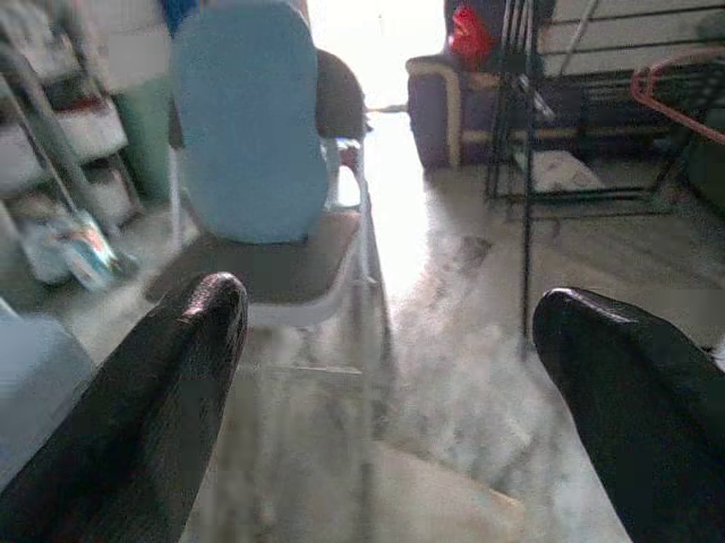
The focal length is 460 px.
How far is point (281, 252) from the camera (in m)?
0.88
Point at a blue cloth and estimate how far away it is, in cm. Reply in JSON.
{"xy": [270, 57], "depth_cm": 83.4}
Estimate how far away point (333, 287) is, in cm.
78.0
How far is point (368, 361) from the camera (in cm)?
91.6
